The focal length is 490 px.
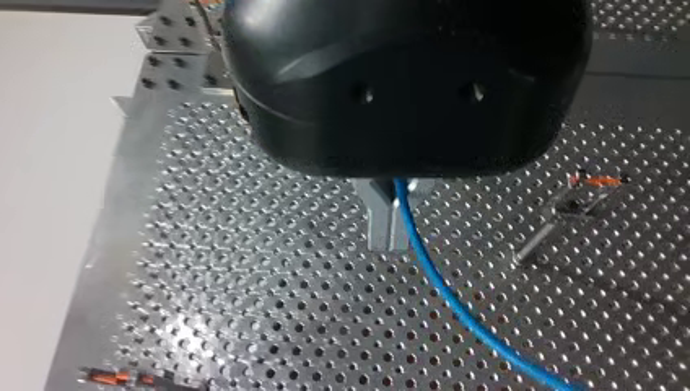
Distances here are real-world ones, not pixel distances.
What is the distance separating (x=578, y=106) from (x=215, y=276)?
417 mm

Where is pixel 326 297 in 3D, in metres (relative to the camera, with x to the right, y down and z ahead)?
(-0.021, 0.084, 0.456)

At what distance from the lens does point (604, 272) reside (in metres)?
0.460

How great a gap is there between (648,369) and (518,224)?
163mm

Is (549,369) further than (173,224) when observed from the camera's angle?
No

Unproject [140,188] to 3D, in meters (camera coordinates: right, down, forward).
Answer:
(-0.211, -0.018, 0.502)

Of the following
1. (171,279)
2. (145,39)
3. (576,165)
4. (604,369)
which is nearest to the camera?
(604,369)

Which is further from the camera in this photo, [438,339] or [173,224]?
[173,224]

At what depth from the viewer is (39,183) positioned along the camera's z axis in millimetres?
514

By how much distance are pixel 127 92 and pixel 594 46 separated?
1.768ft

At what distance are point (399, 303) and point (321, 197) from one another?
0.425ft

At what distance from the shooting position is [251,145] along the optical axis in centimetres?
52.0

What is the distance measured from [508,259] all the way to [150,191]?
35.8 cm

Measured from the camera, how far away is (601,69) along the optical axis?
55.4cm

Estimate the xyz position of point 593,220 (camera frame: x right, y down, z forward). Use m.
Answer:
(0.236, 0.014, 0.482)

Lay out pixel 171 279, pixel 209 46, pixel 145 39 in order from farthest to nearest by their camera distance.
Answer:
pixel 145 39
pixel 209 46
pixel 171 279

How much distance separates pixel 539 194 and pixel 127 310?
409mm

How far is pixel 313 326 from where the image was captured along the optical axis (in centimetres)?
44.7

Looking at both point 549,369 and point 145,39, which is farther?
point 145,39

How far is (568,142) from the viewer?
517mm

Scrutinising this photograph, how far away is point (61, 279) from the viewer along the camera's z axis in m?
0.472

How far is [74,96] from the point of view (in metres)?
0.569

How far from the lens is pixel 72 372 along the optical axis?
433mm
